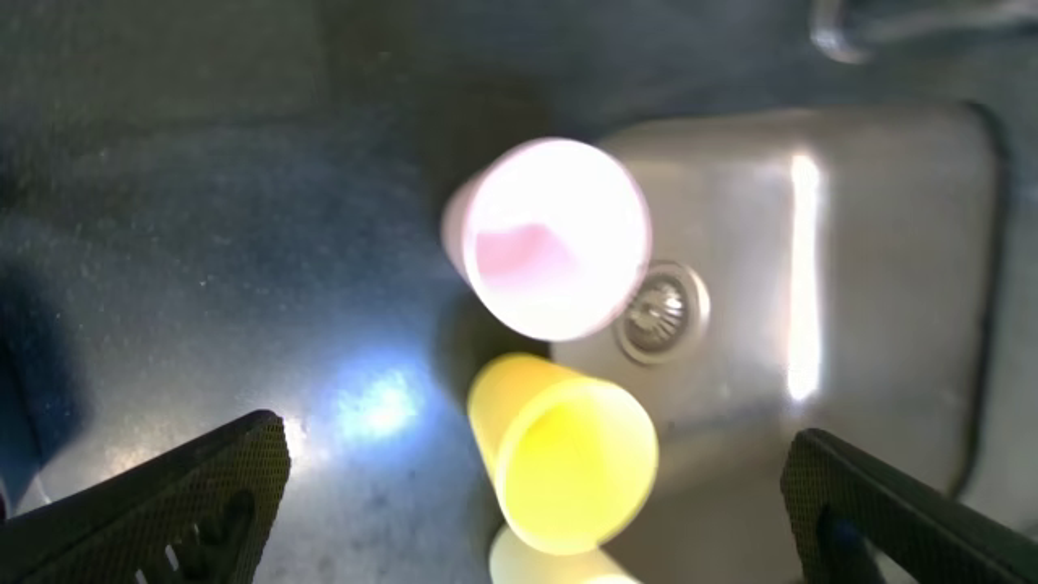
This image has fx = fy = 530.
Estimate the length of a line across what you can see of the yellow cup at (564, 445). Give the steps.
Actual size: about 7.4 cm
Edges: (490, 474), (647, 415)
Apparent size = sqrt((647 - 490)^2 + (474 - 415)^2) = 168 px
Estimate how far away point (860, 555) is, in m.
0.068
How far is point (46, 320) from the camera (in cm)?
21.2
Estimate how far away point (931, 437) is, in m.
0.483
